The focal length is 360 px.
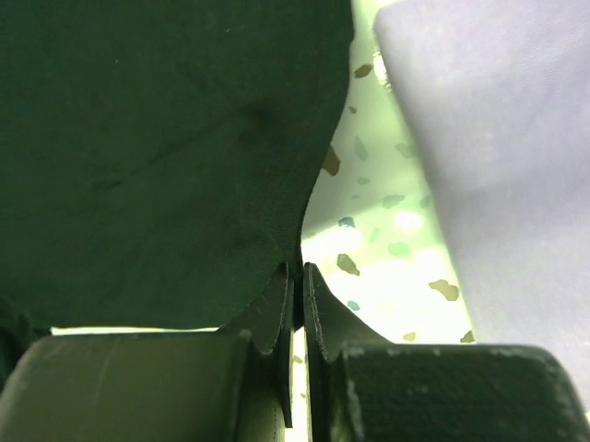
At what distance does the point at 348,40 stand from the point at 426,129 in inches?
2.75

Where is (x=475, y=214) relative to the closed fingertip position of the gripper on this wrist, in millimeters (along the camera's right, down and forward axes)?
(83, -24, 21)

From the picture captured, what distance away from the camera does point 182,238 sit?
274 millimetres

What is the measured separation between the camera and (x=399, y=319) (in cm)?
24.2

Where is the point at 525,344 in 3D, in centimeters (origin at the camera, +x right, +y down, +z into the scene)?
(2.1, 1.1, 3.3)

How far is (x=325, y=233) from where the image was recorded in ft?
0.787

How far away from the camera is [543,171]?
0.159m

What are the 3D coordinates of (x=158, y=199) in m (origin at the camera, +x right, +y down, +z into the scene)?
(-0.108, -0.021, 0.272)

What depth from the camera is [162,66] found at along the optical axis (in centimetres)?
23.3

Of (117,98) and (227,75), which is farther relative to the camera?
(117,98)

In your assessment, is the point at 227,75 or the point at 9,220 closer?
the point at 227,75

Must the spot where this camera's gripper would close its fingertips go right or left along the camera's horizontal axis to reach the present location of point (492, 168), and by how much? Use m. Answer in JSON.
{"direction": "right", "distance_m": 0.086}

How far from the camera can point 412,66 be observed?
16.1cm

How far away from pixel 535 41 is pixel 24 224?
1.338 feet

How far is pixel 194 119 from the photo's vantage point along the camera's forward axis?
0.240 meters

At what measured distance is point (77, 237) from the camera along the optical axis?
31.7cm

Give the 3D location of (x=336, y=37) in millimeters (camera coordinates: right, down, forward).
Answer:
(19, -103, 195)

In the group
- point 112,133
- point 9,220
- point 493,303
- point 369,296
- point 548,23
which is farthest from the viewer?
point 9,220

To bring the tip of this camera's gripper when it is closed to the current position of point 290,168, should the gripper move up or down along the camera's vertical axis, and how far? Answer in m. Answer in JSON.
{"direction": "up", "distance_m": 0.052}

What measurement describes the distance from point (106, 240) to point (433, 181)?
0.874 ft

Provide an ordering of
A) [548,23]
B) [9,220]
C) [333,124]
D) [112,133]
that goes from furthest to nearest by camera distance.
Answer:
[9,220]
[112,133]
[333,124]
[548,23]

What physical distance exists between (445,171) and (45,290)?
38.3cm

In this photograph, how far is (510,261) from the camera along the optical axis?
17.5cm

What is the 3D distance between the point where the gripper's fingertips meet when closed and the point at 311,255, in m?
0.101

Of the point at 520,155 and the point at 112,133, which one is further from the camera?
the point at 112,133

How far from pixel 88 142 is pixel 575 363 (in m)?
0.349

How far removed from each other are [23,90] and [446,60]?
307 millimetres
